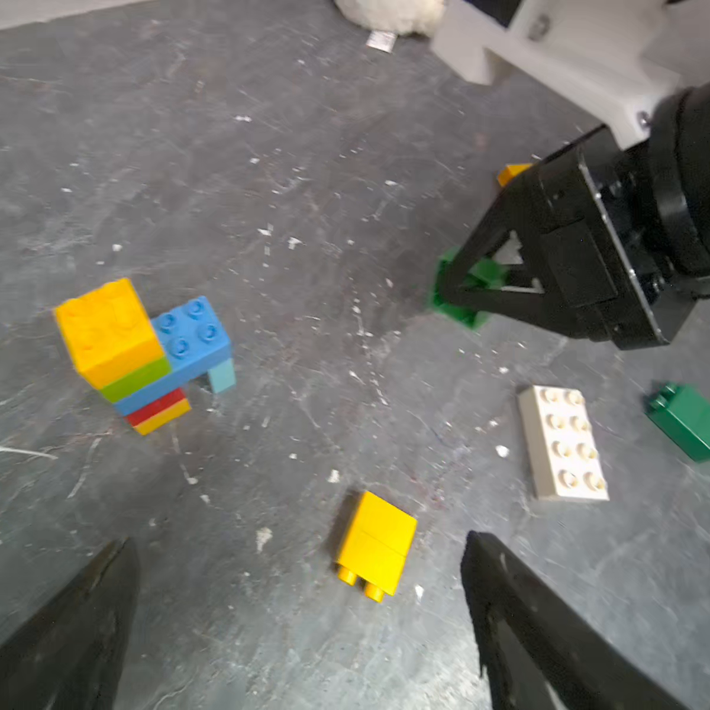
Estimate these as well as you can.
the white brick at (x=564, y=452) forward offset from the fingertips along the approach axis (centimeters):
12
end effector to the yellow brick at (x=377, y=543) axial (centimeters):
8
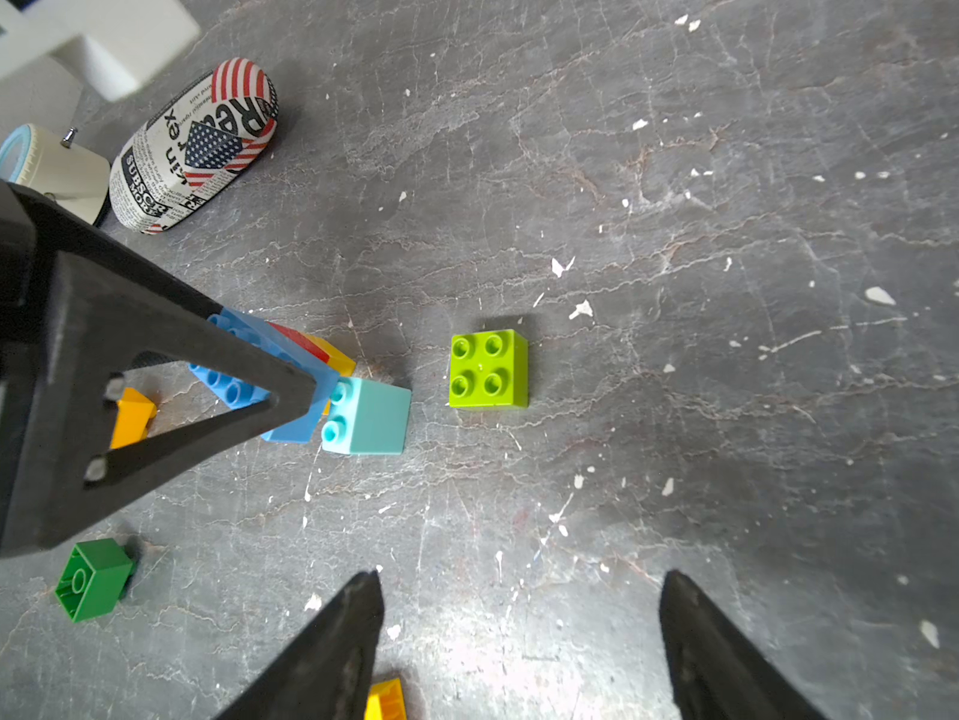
the printed pouch at (x=192, y=147) forward offset from the fingertips along the approach axis (centimeters):
24
